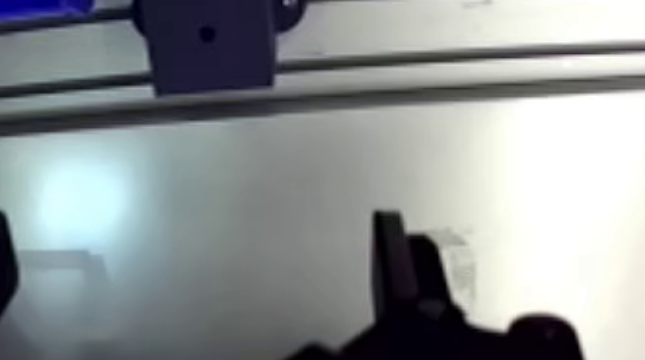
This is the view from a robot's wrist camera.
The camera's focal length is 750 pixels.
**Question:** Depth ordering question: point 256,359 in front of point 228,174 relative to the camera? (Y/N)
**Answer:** N.

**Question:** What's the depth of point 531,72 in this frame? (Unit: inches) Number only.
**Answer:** 20.7

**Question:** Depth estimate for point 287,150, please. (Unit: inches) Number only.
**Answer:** 21.2

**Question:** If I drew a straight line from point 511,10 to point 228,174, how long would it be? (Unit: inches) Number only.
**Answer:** 9.2

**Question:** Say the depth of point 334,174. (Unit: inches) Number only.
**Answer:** 21.6

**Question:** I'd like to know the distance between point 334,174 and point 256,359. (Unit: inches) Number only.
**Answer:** 7.6

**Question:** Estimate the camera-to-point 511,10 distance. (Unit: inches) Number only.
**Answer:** 19.8

